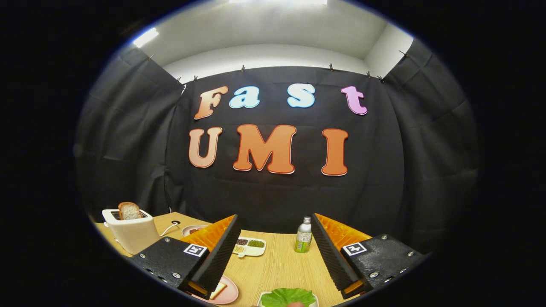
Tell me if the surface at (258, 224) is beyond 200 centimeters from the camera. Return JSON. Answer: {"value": false}
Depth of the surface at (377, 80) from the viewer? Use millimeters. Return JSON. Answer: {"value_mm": 884}
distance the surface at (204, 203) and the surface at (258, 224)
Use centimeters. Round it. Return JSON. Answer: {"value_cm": 42}
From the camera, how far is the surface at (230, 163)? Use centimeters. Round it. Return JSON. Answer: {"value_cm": 83}
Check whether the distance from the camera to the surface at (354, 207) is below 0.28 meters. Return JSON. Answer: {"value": false}
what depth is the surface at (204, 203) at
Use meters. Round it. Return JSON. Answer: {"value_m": 0.84}
